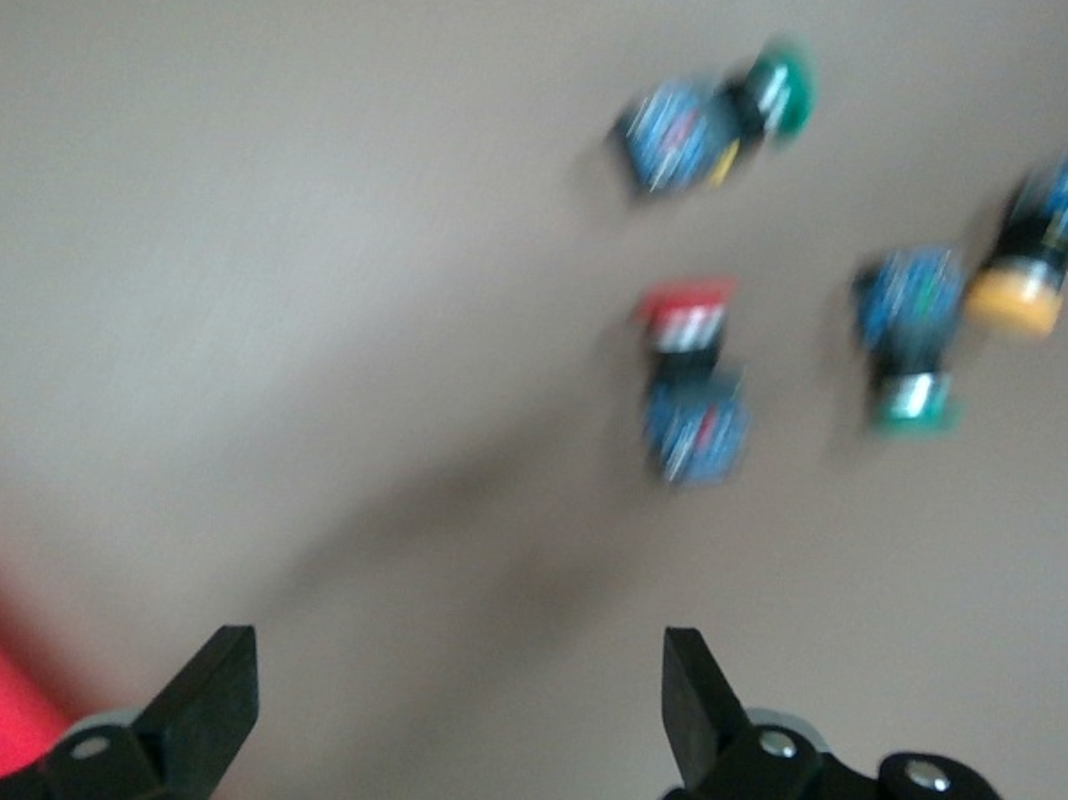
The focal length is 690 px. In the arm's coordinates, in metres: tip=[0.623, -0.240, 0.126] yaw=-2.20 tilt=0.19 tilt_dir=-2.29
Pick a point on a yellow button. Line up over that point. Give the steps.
Yellow button: at (1010, 302)
Where the gripper would land: (422, 497)
Gap right in the image ≈ 0.278 m
Gap up in the image ≈ 0.079 m
Image right, in the arm's axes = (cos(yaw), sin(yaw)) = (cos(-2.20), sin(-2.20)) = (-0.589, -0.808)
Image up, in the arm's axes = (-sin(yaw), cos(yaw)) = (0.808, -0.589)
Move = gap right × image right + gap up × image up = 0.278 × (-0.589, -0.808) + 0.079 × (0.808, -0.589) = (-0.100, -0.271) m
Target = tip + move = (0.623, -0.240) + (-0.100, -0.271) = (0.523, -0.511) m
Distance to move = √((-0.100)² + (-0.271)²) = 0.289 m
Lined up to begin with (within 0.02 m)? 0.289 ≥ 0.02, so no
